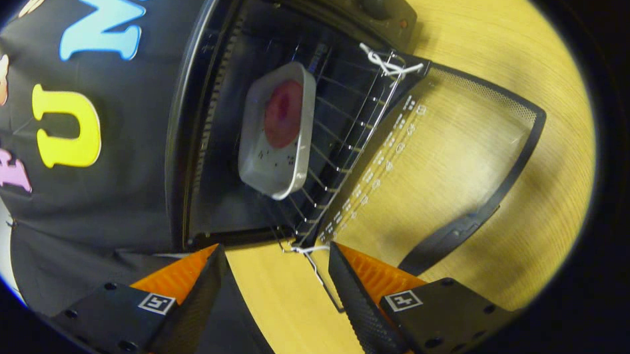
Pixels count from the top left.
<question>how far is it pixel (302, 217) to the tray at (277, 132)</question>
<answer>The distance is about 11.6cm.</answer>
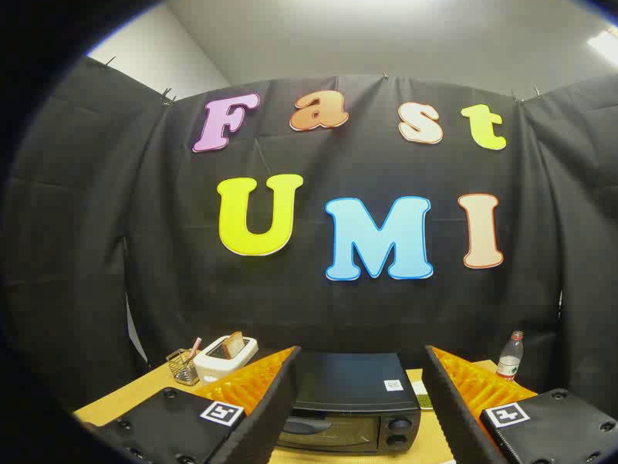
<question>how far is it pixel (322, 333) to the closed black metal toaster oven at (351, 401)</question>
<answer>The distance is about 46.2cm.</answer>
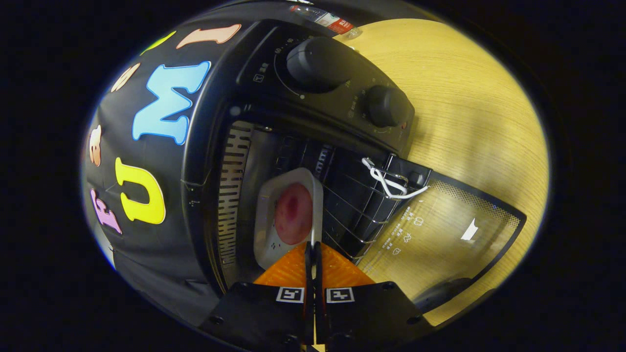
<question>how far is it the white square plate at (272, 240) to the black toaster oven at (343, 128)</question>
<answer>The distance is about 19.0cm.</answer>
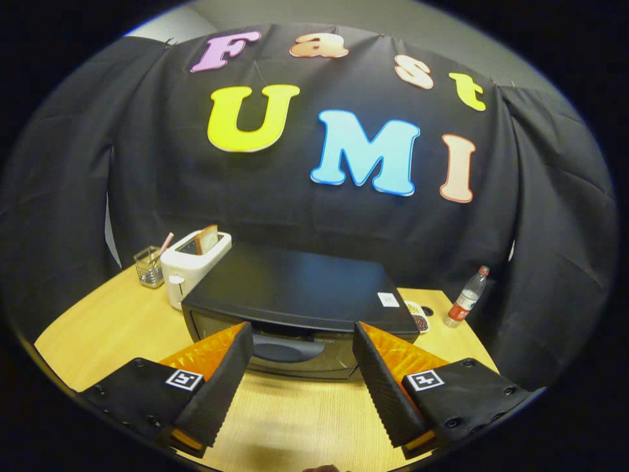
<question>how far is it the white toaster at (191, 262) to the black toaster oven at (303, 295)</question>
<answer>The distance is about 23.4cm.</answer>
